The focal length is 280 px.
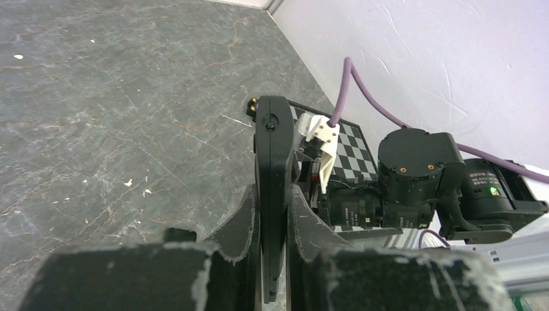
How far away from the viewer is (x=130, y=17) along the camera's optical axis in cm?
48.2

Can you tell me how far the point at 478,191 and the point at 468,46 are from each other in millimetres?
493

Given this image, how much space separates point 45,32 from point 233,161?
0.313m

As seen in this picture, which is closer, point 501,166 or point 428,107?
point 501,166

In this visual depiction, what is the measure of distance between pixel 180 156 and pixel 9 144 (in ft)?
0.606

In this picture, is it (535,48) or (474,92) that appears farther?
(474,92)

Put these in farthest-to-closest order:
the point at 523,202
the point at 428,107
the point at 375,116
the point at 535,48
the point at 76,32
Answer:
1. the point at 375,116
2. the point at 428,107
3. the point at 535,48
4. the point at 76,32
5. the point at 523,202

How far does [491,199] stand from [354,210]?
0.130m

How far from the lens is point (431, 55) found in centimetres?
66.4

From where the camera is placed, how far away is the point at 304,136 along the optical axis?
0.894 feet

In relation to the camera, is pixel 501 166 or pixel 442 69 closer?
pixel 501 166

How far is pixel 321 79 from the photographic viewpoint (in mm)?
830

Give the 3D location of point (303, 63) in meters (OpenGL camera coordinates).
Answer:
(0.073, 0.269, -0.813)

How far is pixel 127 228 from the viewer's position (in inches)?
12.82

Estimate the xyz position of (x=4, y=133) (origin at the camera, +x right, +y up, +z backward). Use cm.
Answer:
(-29.3, 2.5, -29.6)

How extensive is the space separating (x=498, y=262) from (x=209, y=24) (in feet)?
2.294

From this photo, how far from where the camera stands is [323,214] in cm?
30.3

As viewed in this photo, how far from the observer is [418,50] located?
0.677 meters

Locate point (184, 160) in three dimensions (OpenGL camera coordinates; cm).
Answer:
(-14.1, -0.6, -41.8)

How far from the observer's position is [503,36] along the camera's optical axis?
1.906 ft

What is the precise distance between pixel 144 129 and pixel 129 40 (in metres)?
0.172

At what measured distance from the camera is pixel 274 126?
0.097 meters

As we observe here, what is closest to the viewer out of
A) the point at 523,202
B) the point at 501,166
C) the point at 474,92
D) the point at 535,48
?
the point at 523,202
